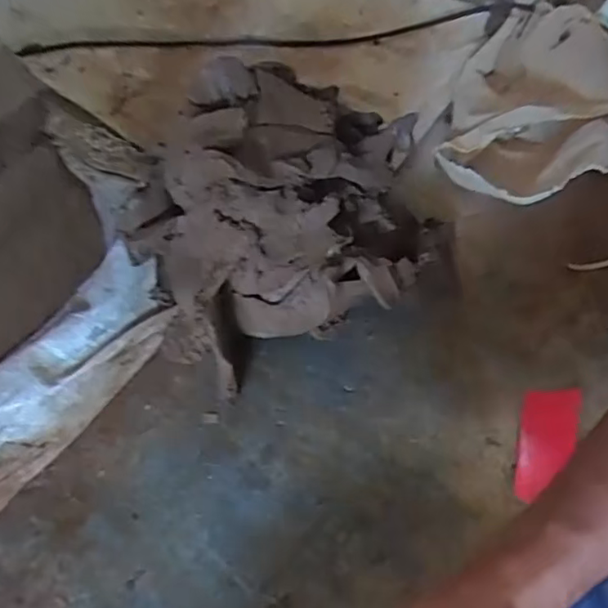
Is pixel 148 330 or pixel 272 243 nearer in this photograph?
pixel 272 243

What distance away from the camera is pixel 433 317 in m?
0.587

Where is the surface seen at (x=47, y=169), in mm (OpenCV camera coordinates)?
(-212, -111, 488)

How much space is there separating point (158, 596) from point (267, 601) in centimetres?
8.6

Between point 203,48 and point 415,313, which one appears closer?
point 415,313

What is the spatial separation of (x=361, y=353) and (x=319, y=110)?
0.228m

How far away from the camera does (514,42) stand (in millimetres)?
710

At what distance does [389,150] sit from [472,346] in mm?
208

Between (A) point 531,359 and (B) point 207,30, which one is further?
(B) point 207,30

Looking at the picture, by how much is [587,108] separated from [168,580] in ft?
1.942

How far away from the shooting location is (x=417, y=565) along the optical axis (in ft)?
1.540

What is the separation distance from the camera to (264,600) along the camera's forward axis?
0.461m

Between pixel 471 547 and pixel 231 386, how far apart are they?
240 mm

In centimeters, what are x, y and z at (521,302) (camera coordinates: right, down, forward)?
(22.1, -0.1, 59.8)

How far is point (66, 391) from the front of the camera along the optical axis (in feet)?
1.774

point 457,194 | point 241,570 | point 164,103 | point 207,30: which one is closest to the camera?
point 241,570

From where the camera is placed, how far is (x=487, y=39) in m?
0.754

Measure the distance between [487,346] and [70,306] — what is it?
411 millimetres

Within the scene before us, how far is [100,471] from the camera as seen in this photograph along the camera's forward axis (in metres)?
0.518

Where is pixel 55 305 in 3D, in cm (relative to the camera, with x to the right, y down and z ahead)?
(-24.7, 0.1, 58.7)

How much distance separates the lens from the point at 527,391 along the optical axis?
0.542 metres

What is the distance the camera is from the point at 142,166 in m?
0.545

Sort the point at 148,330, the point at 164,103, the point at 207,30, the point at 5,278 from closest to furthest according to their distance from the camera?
1. the point at 5,278
2. the point at 148,330
3. the point at 164,103
4. the point at 207,30
